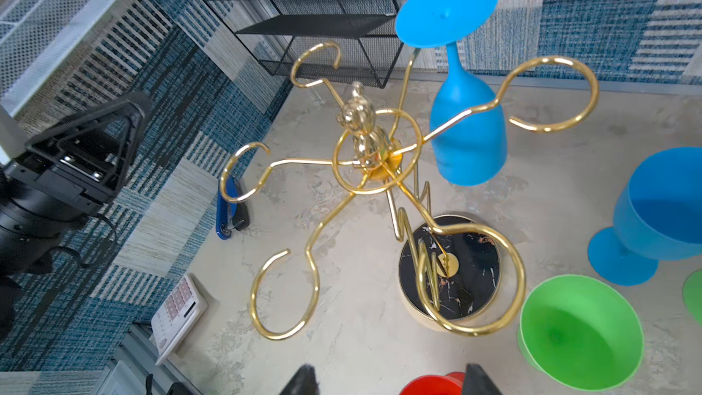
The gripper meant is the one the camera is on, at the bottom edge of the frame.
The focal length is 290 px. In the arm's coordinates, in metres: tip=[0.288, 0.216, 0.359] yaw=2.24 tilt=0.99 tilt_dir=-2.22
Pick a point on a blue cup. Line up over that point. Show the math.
Blue cup: pixel (688, 205)
Where the gripper would land: (476, 381)
Error right in the picture ≈ 0.228 m
Error up in the picture ≈ 0.142 m
Picture right, in the arm's axes = (cos(yaw), sin(yaw)) = (cos(2.24), sin(2.24)) = (-0.620, 0.784)
Picture up, in the arm's axes = (-sin(yaw), cos(yaw)) = (-0.784, -0.620)
Move = error right × picture right + error up × picture up = 0.228 × (-0.620, 0.784) + 0.142 × (-0.784, -0.620) = (-0.253, 0.091) m
Target = tip + move = (0.288, 0.216) + (-0.253, 0.091) = (0.035, 0.307) m
Length of the move = √((-0.253)² + 0.091²) = 0.269 m
Lined up before the move (within 0.02 m)? 0.269 ≥ 0.02, so no
